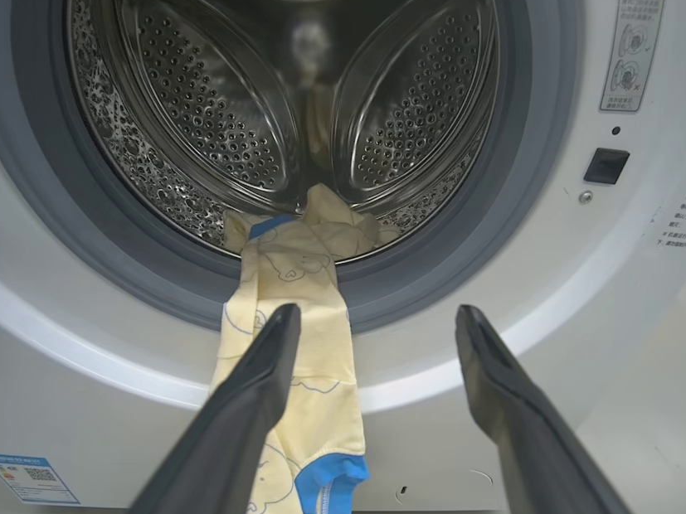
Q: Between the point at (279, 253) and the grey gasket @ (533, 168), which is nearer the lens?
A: grey gasket @ (533, 168)
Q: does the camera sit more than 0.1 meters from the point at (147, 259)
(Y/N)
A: Y
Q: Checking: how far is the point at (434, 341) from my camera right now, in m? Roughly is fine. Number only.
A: 0.33
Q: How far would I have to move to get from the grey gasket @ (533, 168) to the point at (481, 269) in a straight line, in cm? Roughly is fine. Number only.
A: 8
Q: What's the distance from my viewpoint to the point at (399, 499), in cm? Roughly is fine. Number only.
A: 46
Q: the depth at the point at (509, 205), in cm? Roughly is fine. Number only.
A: 26
